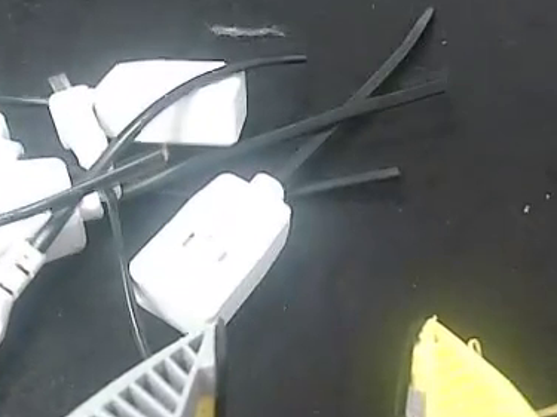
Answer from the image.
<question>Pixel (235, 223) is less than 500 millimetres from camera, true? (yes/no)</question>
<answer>yes</answer>
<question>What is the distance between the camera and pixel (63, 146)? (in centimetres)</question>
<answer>The depth is 24.0 centimetres.</answer>
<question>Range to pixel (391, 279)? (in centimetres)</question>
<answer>Its depth is about 21.9 centimetres.</answer>
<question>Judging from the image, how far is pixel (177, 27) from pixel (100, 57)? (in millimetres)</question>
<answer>Roughly 35 millimetres in a straight line.</answer>
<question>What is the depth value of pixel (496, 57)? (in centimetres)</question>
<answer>28.5 centimetres from the camera.</answer>
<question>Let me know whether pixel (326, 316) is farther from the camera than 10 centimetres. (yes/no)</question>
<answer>yes</answer>
